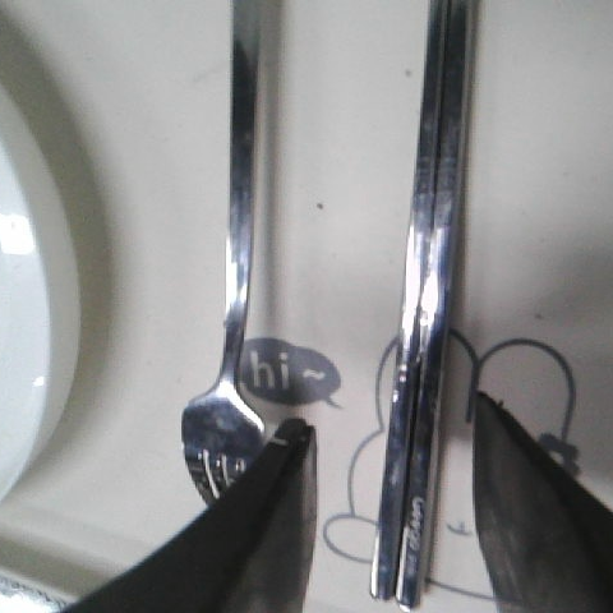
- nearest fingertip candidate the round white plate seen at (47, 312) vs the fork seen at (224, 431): fork
